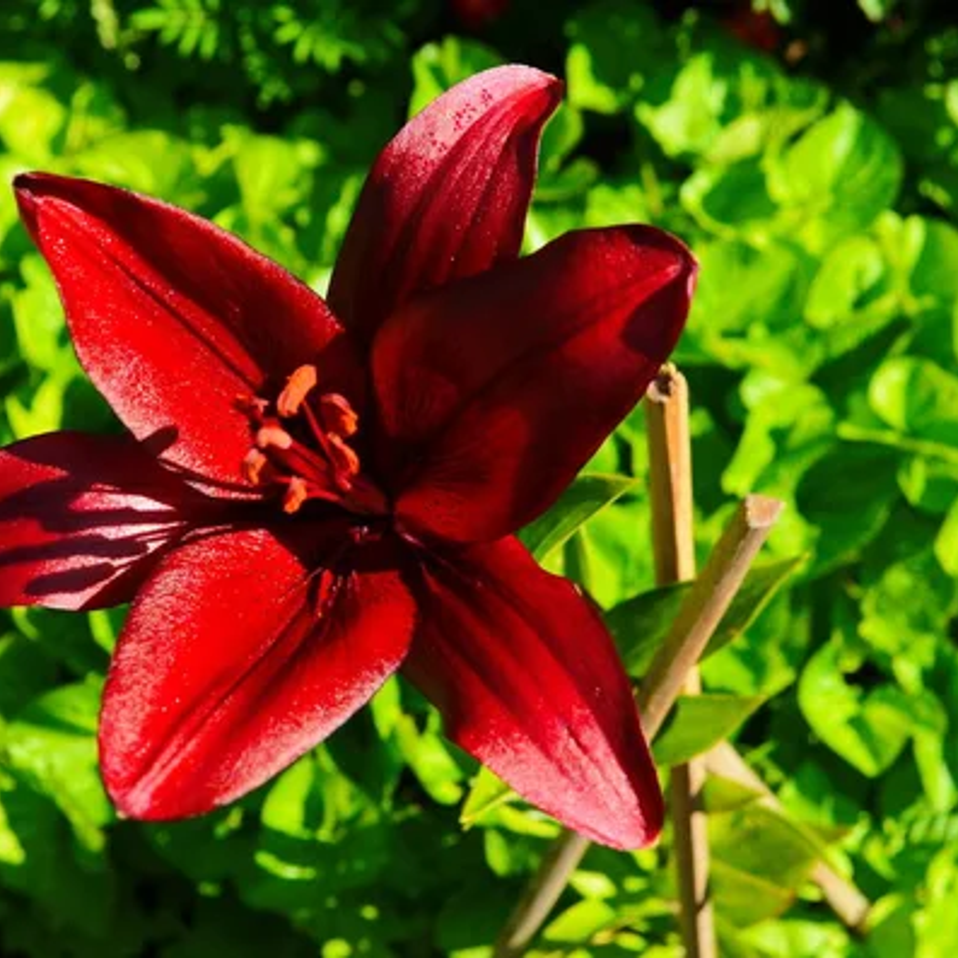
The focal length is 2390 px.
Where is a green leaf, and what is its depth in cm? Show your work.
Location: (664, 604)
Edges: (614, 640), (802, 563)
Size in pixels = sqrt((802 - 614)^2 + (640 - 563)^2) = 203 px
True size ≈ 4.3 cm
Depth = focal length * true size / size in pixels = 2390 * 4.3 / 203 = 50.6 cm
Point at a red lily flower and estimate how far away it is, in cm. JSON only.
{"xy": [329, 474], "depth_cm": 44.0}
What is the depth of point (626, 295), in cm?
39.8
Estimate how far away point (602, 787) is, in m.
0.405
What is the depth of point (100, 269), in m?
0.425
